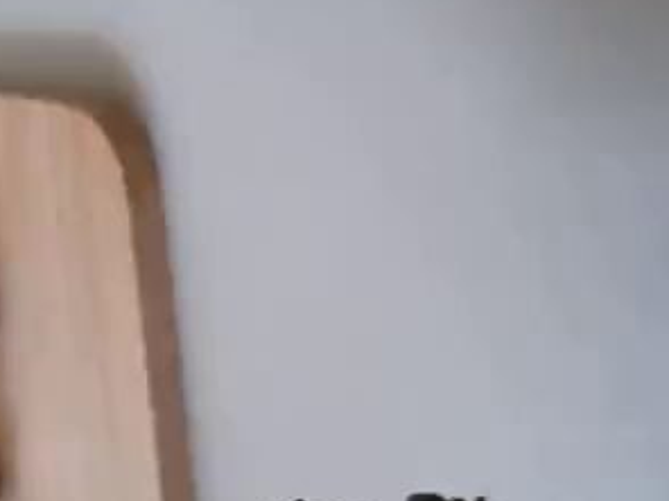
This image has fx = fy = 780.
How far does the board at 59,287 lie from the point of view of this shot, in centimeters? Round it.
around 17 centimeters
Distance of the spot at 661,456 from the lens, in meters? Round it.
around 0.12 meters
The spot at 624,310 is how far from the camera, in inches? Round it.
around 5 inches
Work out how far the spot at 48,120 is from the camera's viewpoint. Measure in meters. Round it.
around 0.15 meters
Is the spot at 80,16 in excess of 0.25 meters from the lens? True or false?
false
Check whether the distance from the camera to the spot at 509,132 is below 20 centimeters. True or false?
true
